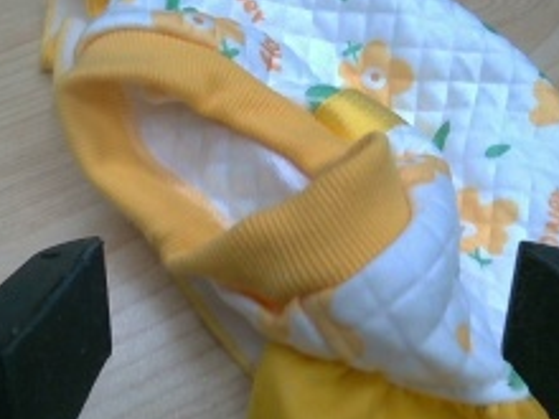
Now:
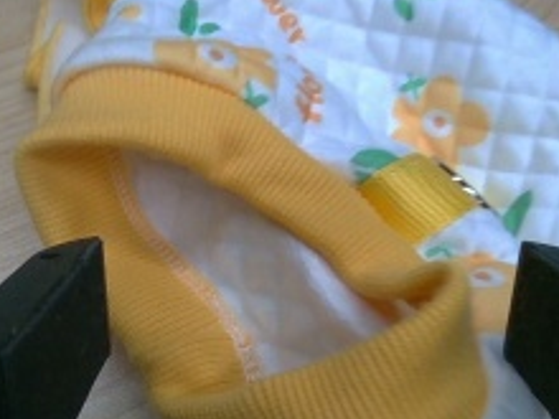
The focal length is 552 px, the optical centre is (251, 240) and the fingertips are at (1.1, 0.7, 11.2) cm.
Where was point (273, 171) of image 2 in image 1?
[246, 99]
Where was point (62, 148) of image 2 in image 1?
[90, 84]
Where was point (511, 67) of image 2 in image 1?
[425, 29]
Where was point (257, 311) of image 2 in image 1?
[241, 209]
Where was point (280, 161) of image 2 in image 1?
[252, 92]
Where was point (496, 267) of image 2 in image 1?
[420, 157]
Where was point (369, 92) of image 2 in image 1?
[319, 58]
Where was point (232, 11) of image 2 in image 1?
out of view
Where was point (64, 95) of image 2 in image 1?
[85, 53]
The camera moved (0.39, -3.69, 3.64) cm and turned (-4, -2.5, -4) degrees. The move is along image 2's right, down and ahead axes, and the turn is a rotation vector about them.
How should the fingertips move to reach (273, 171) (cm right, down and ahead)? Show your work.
Match in image 1: (246, 99)
Lens distortion: small
With the camera's turn undone = (246, 99) rotated by (4, 2.5, 4) degrees = (282, 58)
Shift in y = 58 - 171 = -113 px
Pixels from centre = 58 - 240 = -182 px
Depth = (focal length · move down - pixels from centre · move ahead) / shift = (552 · (-3.69) - (-182) · 3.64) / (-113) = (-2036.88 - (-662.48)) / (-113) = -1374.4 / (-113) = 12.2 cm
Right of the camera = (x - centre x) · depth / focal length = (273 - 251) · 12.2 / 552 = 0.5 cm
Down from the camera = (y - centre y) · depth / focal length = (171 - 240) · 12.2 / 552 = -1.5 cm
From the fingertips = (right, down, depth) - fingertips = (0.5, -1.5, 12.2) - (1.1, 0.7, 11.2) = (-0.6, -2.2, 1.0) cm
Between the fingers? no
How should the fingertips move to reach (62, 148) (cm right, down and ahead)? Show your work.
Match in image 1: (90, 84)
Lens distortion: small
With the camera's turn undone = (90, 84) rotated by (4, 2.5, 4) degrees = (125, 33)
Shift in y = 33 - 148 = -115 px
Pixels from centre = 33 - 240 = -207 px
Depth = (focal length · move down - pixels from centre · move ahead) / shift = (552 · (-3.69) - (-207) · 3.64) / (-115) = (-2036.88 - (-753.48)) / (-115) = -1283.4 / (-115) = 11.2 cm
Right of the camera = (x - centre x) · depth / focal length = (62 - 251) · 11.2 / 552 = -3.8 cm
Down from the camera = (y - centre y) · depth / focal length = (148 - 240) · 11.2 / 552 = -1.9 cm
From the fingertips = (right, down, depth) - fingertips = (-3.8, -1.9, 11.2) - (1.1, 0.7, 11.2) = (-4.9, -2.6, 0.0) cm
Between the fingers? no
